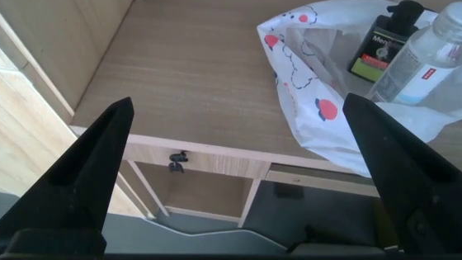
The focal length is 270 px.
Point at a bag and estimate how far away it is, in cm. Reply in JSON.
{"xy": [312, 36], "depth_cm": 51.3}
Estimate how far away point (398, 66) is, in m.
0.327
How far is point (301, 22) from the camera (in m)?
0.439
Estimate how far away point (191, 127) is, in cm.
41.7
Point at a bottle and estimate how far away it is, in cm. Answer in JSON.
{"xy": [432, 54], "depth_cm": 28.8}
